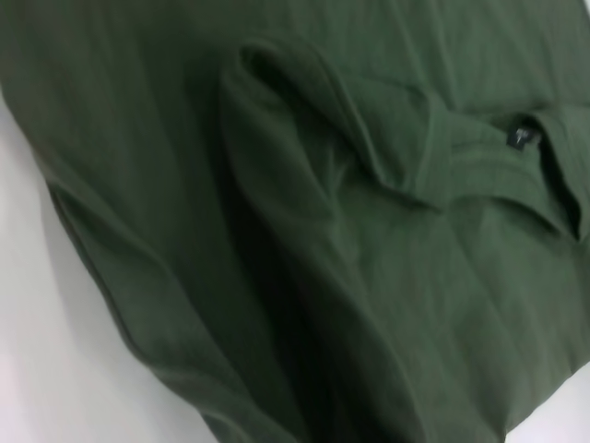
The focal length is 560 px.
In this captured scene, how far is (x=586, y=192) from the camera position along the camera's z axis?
390 millimetres

